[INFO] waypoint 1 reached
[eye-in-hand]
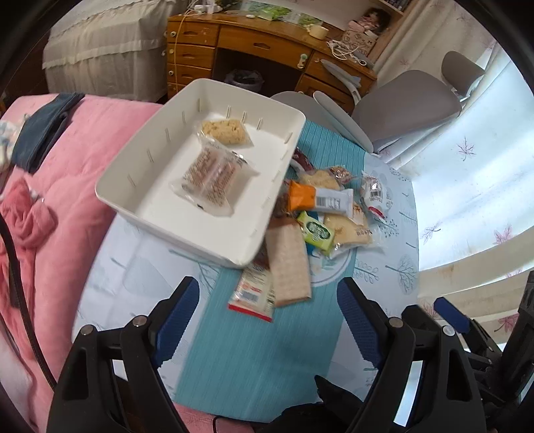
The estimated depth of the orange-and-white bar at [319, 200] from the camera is 12.8 inches.
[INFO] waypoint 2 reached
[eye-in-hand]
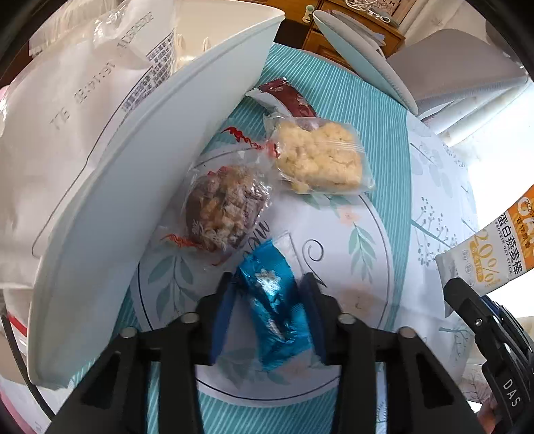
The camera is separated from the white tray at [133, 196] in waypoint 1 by 11.9 inches.
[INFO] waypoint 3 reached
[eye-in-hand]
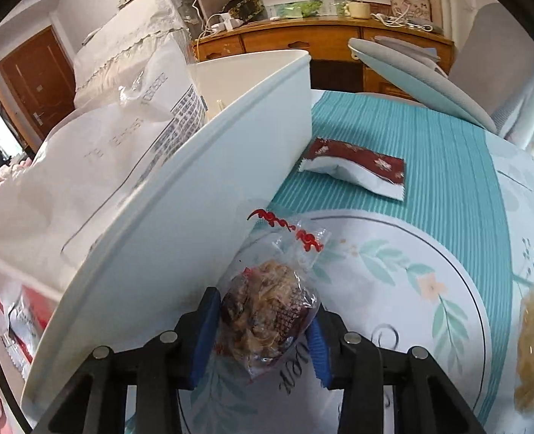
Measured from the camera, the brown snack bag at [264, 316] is 3.4 inches away.
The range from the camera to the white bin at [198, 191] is 3.7 inches.
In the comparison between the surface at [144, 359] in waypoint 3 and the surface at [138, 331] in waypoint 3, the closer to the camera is the surface at [144, 359] in waypoint 3.
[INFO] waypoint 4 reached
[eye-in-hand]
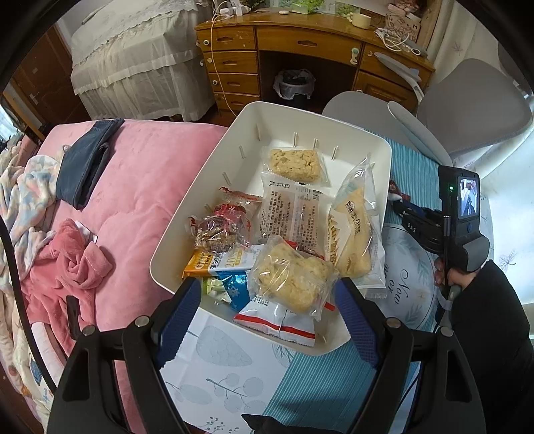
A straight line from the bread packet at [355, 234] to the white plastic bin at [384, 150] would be 6.6 inches long.
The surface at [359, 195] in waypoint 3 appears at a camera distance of 5.6 inches.
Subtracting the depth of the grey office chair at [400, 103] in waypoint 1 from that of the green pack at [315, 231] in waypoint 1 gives -8.1 inches.
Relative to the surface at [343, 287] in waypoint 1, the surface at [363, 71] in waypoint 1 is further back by 23.9 inches.
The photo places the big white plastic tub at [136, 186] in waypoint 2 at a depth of 3.0 inches.
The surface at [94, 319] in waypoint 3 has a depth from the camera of 2.4 inches.
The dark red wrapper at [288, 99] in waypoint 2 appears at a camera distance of 6.6 inches.
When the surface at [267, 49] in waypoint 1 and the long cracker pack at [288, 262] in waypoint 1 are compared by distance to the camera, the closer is the long cracker pack at [288, 262] in waypoint 1.
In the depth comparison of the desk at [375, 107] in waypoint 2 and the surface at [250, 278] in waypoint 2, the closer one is the surface at [250, 278] in waypoint 2.
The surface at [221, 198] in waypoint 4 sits 12.3 inches from the camera.
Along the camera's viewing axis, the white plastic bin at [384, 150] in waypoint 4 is 10.5 inches out.
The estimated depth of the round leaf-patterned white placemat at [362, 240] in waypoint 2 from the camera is 6.2 inches.
